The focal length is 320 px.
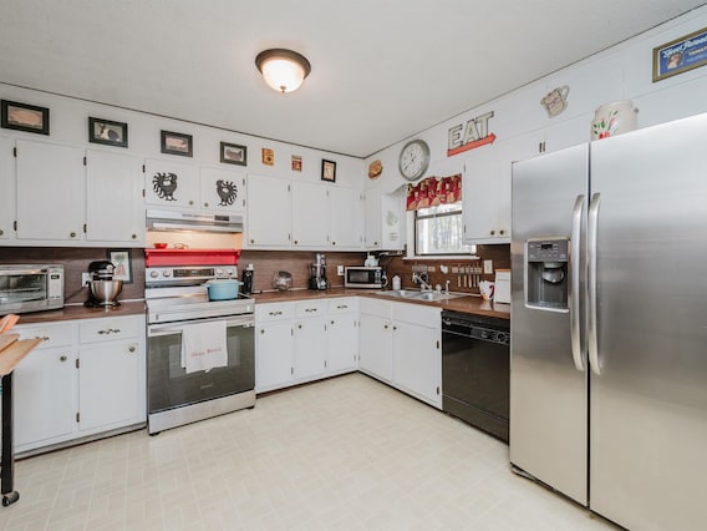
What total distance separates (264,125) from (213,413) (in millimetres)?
2662

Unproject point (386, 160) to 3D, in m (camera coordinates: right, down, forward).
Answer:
(0.39, -1.26, 3.82)

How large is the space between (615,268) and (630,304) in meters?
0.17

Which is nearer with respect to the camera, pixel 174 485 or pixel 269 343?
pixel 174 485

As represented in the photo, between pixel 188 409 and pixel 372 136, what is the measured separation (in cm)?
310

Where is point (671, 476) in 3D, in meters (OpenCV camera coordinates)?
(1.33, 0.88, 1.35)

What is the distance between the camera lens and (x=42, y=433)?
2133 mm

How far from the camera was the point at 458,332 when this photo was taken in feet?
8.07

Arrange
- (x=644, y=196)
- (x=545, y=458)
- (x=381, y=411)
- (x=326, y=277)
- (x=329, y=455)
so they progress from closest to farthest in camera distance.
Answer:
1. (x=644, y=196)
2. (x=545, y=458)
3. (x=329, y=455)
4. (x=381, y=411)
5. (x=326, y=277)

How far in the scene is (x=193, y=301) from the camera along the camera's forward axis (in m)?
2.75

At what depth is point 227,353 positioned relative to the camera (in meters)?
2.67

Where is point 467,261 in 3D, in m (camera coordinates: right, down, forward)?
(1.13, -0.04, 3.18)

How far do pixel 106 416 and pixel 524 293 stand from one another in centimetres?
298

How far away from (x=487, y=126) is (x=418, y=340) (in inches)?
75.8

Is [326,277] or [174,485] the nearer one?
[174,485]

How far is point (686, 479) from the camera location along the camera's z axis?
51.7 inches

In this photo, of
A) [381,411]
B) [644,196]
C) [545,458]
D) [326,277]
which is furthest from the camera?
[326,277]

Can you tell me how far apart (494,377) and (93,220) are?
3.33m

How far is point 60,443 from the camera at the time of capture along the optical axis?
86.4 inches

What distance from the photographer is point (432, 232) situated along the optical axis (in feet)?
12.2

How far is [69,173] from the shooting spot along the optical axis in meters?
2.50

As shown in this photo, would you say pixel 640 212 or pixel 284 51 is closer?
pixel 640 212

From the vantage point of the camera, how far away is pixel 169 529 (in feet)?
5.06
